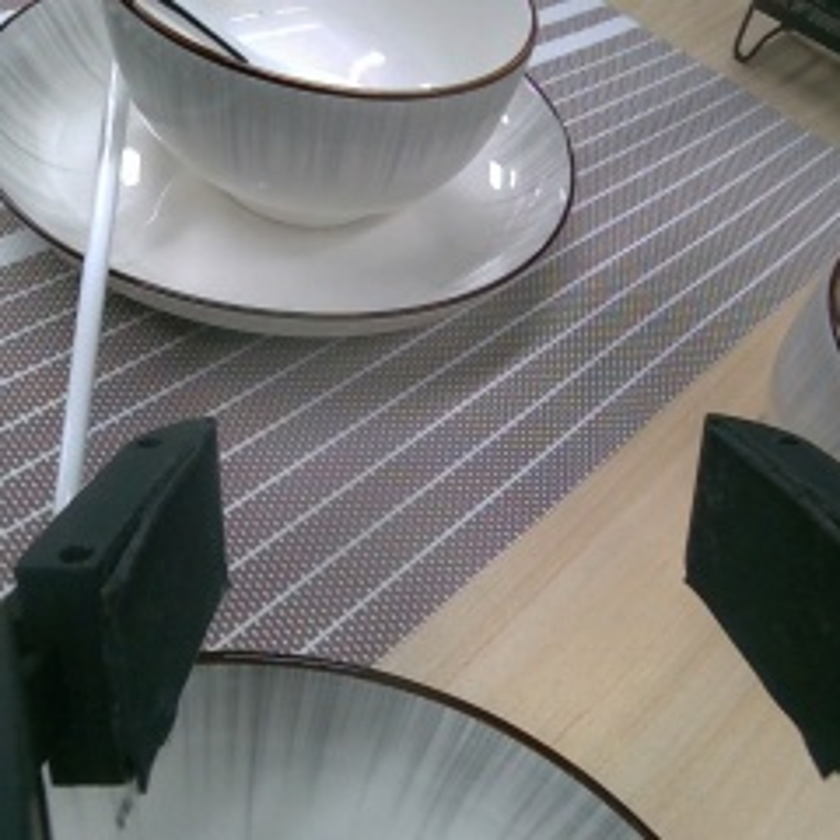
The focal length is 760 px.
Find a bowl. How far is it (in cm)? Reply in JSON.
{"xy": [330, 113], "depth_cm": 17.0}
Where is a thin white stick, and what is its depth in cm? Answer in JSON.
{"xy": [78, 411], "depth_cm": 14.5}
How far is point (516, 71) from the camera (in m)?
0.19
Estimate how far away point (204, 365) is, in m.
0.21
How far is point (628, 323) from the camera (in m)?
0.25
